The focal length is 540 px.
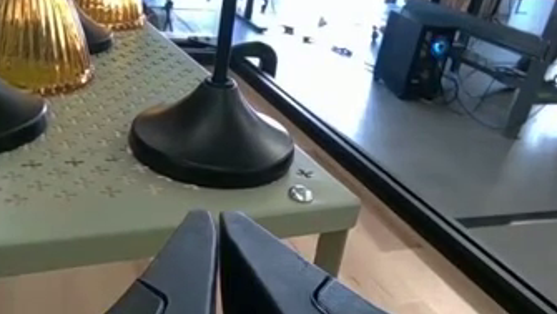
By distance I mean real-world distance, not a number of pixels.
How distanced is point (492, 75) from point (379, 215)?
11.496ft

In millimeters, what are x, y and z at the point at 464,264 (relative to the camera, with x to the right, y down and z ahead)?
(138, 82, 444)

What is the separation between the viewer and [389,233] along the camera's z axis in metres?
0.474

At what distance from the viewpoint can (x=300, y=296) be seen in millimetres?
72

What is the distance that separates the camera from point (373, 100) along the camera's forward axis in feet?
12.424

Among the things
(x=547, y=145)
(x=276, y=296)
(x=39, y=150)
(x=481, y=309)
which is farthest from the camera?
(x=547, y=145)

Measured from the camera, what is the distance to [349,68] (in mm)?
4331

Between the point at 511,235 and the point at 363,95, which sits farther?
the point at 363,95

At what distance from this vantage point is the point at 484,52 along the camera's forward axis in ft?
12.896

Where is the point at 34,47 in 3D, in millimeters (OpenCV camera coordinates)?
(-118, -53, 245)

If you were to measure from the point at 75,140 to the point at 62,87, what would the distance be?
2.21 inches

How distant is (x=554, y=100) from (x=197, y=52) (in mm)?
3314

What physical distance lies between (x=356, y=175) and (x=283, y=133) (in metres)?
0.330

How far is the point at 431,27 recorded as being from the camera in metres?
3.587

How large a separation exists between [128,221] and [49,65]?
0.395ft

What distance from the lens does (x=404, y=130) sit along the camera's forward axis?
3.387 m

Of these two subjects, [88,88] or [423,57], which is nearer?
[88,88]

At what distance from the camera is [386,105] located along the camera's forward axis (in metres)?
3.728

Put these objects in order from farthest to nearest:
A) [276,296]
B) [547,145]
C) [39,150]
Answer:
[547,145] → [39,150] → [276,296]

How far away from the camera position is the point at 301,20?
5.065m

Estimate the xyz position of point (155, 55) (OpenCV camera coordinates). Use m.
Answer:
(-0.079, -0.065, 0.338)

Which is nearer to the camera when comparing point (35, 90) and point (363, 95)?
point (35, 90)

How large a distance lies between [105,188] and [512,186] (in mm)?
2987
